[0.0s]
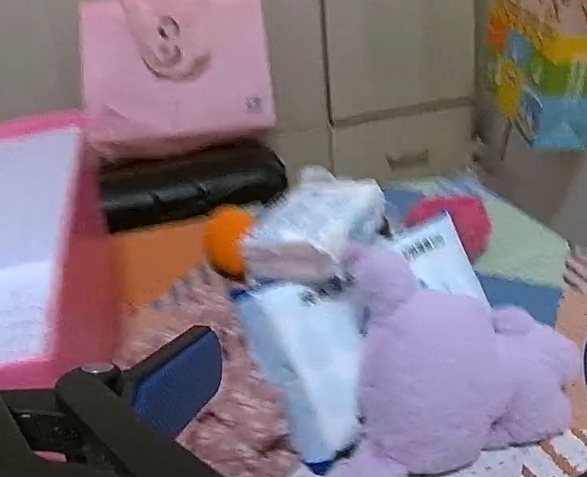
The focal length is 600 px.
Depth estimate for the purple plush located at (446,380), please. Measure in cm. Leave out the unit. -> 22.0
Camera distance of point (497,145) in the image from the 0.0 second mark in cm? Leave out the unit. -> 125.3
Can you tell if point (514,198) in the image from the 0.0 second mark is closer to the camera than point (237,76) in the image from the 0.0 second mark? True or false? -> false
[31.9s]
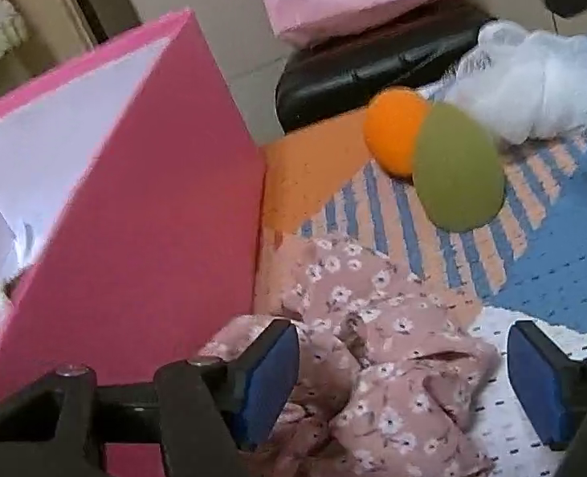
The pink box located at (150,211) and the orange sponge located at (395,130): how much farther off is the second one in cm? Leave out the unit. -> 8.8
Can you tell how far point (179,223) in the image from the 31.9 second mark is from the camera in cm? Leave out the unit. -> 22.6
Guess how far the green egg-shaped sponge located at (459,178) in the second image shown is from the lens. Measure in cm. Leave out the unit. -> 24.7
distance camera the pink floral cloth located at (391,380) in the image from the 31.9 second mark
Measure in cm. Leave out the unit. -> 15.9
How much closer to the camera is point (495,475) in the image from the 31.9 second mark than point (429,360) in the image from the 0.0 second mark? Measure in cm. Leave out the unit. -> 5.8
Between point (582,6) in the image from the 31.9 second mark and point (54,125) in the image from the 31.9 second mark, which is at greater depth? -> point (54,125) in the image from the 31.9 second mark
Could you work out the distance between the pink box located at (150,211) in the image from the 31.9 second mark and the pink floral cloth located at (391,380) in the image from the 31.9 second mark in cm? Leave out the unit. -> 10.1
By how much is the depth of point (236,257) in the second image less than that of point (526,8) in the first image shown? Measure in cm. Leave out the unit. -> 58.7
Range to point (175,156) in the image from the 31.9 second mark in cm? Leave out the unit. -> 24.0
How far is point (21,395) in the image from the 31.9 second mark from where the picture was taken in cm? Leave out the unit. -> 9.2
